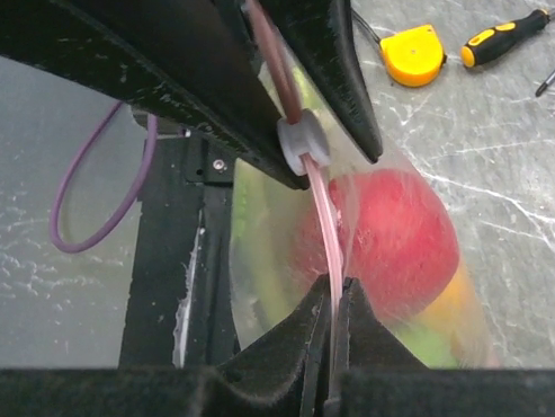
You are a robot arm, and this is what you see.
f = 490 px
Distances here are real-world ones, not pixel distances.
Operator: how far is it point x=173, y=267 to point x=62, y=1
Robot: 15.3 inches.
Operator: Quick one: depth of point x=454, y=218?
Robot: 16.8 inches.
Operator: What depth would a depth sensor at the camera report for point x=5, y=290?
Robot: 18.8 inches.
